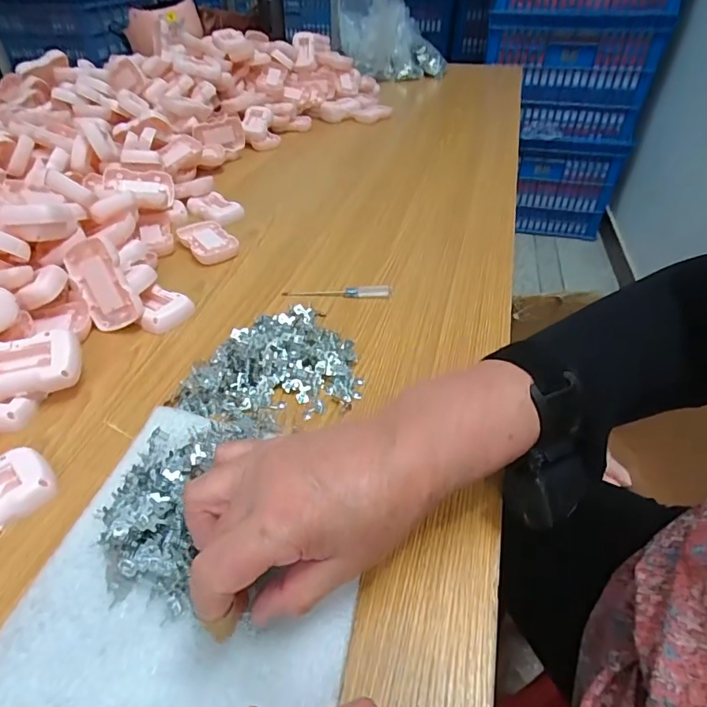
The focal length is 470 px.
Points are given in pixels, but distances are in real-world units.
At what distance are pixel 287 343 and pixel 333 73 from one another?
905mm

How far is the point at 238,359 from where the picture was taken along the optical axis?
0.42m

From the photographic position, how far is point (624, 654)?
1.039 ft

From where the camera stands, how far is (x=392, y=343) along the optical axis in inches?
18.40

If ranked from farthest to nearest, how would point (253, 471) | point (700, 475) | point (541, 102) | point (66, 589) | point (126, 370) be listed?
point (541, 102)
point (700, 475)
point (126, 370)
point (66, 589)
point (253, 471)

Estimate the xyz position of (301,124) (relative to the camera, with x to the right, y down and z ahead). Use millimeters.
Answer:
(-113, -497, 998)

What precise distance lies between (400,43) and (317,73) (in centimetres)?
33.1

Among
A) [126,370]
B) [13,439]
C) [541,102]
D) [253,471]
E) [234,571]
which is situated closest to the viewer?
[234,571]

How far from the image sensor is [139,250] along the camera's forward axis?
524 millimetres

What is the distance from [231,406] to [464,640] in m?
0.23

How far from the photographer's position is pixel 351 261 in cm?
59.8

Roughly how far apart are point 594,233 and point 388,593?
7.607 ft

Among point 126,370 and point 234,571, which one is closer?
point 234,571

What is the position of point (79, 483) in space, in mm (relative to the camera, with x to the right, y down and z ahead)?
(-196, 93, 335)

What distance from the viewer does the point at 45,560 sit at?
0.29m

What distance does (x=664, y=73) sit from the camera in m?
1.63

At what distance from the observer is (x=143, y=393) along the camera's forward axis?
1.343ft

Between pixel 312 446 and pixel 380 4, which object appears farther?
pixel 380 4

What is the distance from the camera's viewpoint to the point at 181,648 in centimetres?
25.4

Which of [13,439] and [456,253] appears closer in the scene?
[13,439]

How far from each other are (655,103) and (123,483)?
6.951 feet

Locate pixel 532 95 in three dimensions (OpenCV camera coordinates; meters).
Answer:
(0.655, -0.947, 1.703)

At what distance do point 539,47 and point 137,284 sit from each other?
165.3cm
